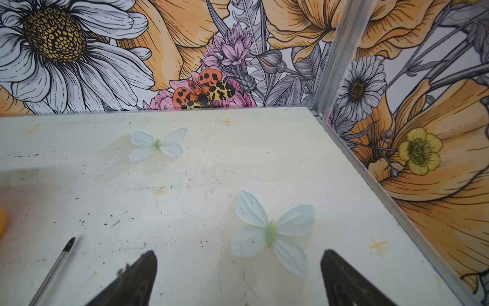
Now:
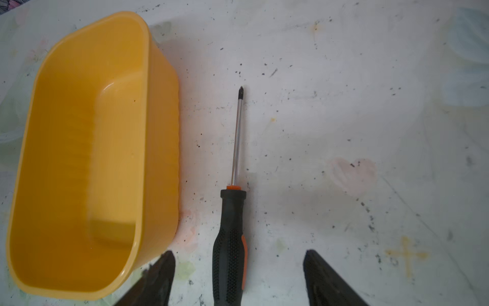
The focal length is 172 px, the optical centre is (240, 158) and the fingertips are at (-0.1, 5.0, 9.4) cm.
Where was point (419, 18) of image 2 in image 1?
[222, 193]
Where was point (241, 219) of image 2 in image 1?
out of view
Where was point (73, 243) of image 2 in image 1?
out of view
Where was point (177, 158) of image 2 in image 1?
out of view
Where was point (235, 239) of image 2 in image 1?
out of view
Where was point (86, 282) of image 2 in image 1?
out of view
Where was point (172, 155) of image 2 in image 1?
out of view
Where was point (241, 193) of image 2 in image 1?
out of view
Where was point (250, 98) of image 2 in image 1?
[82, 248]
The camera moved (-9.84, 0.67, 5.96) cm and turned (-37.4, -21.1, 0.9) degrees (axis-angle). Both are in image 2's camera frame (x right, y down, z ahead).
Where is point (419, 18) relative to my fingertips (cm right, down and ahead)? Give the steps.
In image 1: (222, 193)
Lens distortion: small
Without the rotation = (222, 193) rotated by (37.4, 21.1, -0.9) degrees = (290, 72)
Shift in x = 290 − 419 = -129 px
Pixels from centre = 290 − 240 = 50 px
Depth = (focal length × move right − pixels from centre × move ahead) / shift = (172 × (-9.84) − 50 × 5.96) / (-129) = (-1692.48 − 298) / (-129) = -1990.48 / (-129) = 15.4 cm
Right of the camera ≈ 16.1 cm
Down from the camera ≈ -11.8 cm
From the fingertips = (right, down, depth) − fingertips = (16.1, -11.8, 15.4) − (-0.1, 5.0, 9.4) = (16.2, -16.8, 6.0) cm
Between the fingers? no
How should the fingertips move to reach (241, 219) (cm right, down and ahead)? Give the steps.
In image 1: out of view, so can't triangulate
Depth by eye ≈ 15.5 cm
Right of the camera ≈ 0.1 cm
Down from the camera ≈ 5.2 cm
From the fingertips = (right, down, depth) − fingertips = (0.1, 5.2, 15.5) − (-0.1, 5.0, 9.4) = (0.2, 0.2, 6.1) cm
Between the fingers? no
